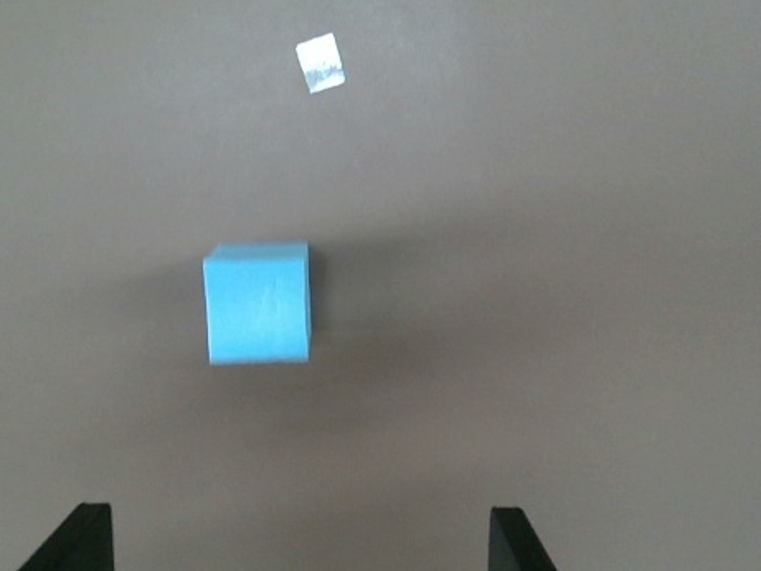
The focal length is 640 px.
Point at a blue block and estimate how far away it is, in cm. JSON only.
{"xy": [256, 304], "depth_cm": 38.3}
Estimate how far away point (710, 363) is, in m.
0.45
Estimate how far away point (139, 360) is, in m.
0.44
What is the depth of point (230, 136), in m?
0.41
